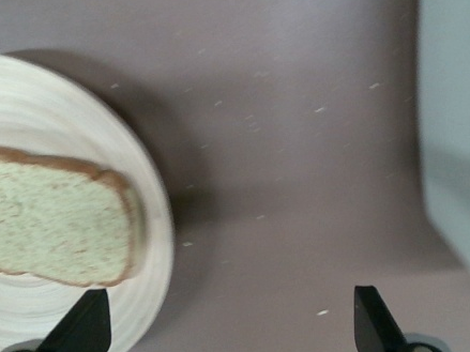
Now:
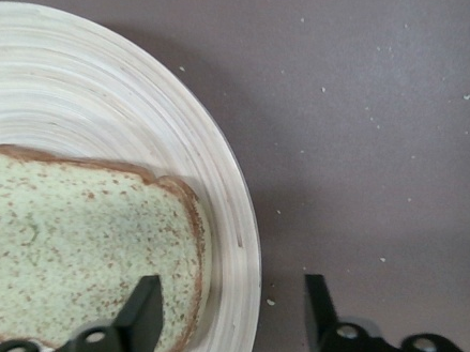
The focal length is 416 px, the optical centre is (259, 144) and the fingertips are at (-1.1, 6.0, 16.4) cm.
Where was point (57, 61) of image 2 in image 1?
[19, 91]
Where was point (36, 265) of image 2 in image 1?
[24, 229]
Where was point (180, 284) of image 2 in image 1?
[121, 241]
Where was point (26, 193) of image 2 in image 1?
[10, 183]
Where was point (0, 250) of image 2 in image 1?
out of view
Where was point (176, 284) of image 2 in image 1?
[118, 241]
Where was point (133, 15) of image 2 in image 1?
[74, 44]
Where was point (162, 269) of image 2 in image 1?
[106, 233]
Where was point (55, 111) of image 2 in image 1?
[22, 123]
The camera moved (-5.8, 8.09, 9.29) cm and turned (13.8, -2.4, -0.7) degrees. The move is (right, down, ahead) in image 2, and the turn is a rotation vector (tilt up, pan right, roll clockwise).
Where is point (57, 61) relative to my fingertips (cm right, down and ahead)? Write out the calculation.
Same point in image 1: (19, 91)
Lens distortion: small
Without the rotation = (19, 91) rotated by (-13.8, 2.4, 0.7) degrees = (42, 189)
Disparity in y = 189 - 61 = 128 px
Pixels from centre = 189 - 144 = 45 px
Depth = (focal length · move down - pixels from centre · move ahead) / disparity = (416 · 8.09 - 45 · 9.29) / 128 = (3365.44 - 418.05) / 128 = 2947.39 / 128 = 23.0 cm
Right of the camera = (x - centre x) · depth / focal length = (57 - 259) · 23.0 / 416 = -11.2 cm
Down from the camera = (y - centre y) · depth / focal length = (61 - 144) · 23.0 / 416 = -4.6 cm
Offset = (right, down, depth) - fingertips = (-11.2, -4.6, 23.0) - (-1.1, 6.0, 16.4) = (-10.1, -10.6, 6.6) cm
Would the fingertips close on that exact spot? no
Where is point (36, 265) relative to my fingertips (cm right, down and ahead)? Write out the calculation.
Same point in image 1: (24, 229)
Lens distortion: small
Without the rotation = (24, 229) rotated by (-13.8, 2.4, 0.7) degrees = (27, 334)
Disparity in y = 334 - 265 = 69 px
Pixels from centre = 334 - 144 = 190 px
Depth = (focal length · move down - pixels from centre · move ahead) / disparity = (416 · 8.09 - 190 · 9.29) / 69 = (3365.44 - 1765.1) / 69 = 1600.34 / 69 = 23.2 cm
Right of the camera ≈ -12.6 cm
Down from the camera ≈ 6.9 cm
Offset = (right, down, depth) - fingertips = (-12.6, 6.9, 23.2) - (-1.1, 6.0, 16.4) = (-11.5, 0.9, 6.8) cm
Would the fingertips close on that exact spot? no
